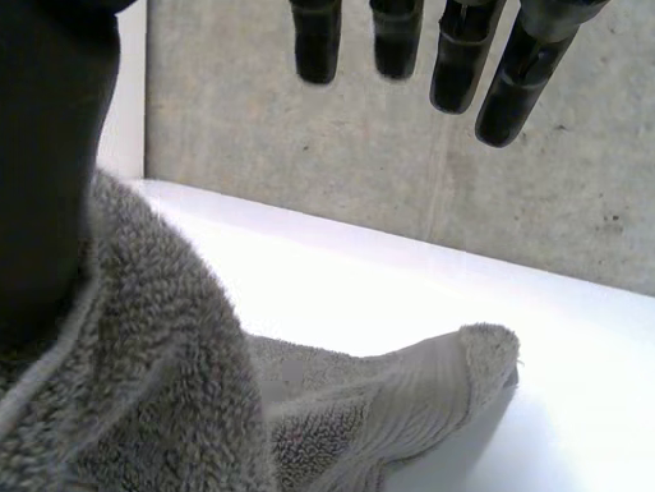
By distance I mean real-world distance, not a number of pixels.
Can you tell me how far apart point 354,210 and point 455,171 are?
0.158m

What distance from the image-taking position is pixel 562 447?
25.2 centimetres

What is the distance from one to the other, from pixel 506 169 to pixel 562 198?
0.073 meters

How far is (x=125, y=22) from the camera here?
2.801ft

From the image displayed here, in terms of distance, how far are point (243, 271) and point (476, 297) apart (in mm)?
220

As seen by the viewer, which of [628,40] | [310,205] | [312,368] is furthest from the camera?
[310,205]

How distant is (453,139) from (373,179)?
4.91 inches

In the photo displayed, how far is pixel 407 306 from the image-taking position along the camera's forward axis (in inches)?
16.96

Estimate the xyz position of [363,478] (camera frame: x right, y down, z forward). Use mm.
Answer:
(14, 88, 191)

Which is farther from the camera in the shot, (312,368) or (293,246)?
(293,246)

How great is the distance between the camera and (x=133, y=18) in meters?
0.864

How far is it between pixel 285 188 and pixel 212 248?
301 millimetres

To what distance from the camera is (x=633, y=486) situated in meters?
0.232

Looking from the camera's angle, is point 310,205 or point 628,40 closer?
point 628,40

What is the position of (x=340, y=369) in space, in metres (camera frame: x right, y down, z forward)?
(0.007, 0.066, 0.268)

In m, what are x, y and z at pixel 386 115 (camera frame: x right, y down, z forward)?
(0.079, -0.178, 0.695)

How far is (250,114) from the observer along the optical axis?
81.5cm

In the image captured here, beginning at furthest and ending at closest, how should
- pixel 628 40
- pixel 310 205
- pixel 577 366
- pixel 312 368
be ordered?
pixel 310 205
pixel 628 40
pixel 577 366
pixel 312 368

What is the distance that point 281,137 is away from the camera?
79.2 cm

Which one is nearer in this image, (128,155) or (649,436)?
(649,436)

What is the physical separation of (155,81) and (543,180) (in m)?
0.690

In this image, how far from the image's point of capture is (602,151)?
573 mm

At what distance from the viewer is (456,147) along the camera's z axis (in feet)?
2.147
